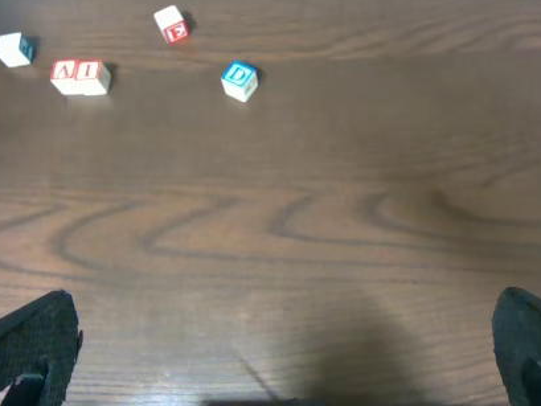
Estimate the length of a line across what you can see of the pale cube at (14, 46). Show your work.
True span ≈ 4.2 cm
Opposite edges: (14, 33), (14, 66)
Span in pixels = 66 - 33 = 33 px
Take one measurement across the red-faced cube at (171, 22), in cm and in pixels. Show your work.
True span ≈ 4.1 cm
Opposite edges: (164, 8), (179, 39)
Span in pixels = sqrt((179 - 164)^2 + (39 - 8)^2) = 34 px
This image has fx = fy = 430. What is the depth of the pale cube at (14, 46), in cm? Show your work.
Distance = focal length * true span / span in pixels = 430 * 4.2 / 33 = 54.7 cm
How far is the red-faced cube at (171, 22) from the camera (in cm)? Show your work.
Distance = focal length * true span / span in pixels = 430 * 4.1 / 34 = 51.9 cm
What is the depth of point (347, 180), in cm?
46.0
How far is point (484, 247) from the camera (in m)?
0.419
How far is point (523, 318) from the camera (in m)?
0.082
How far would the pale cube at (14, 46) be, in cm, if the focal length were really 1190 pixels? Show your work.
Distance = focal length * true span / span in pixels = 1190 * 4.2 / 33 = 151.5 cm
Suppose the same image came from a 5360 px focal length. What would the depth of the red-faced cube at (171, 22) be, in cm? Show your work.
Distance = focal length * true span / span in pixels = 5360 * 4.1 / 34 = 646.4 cm
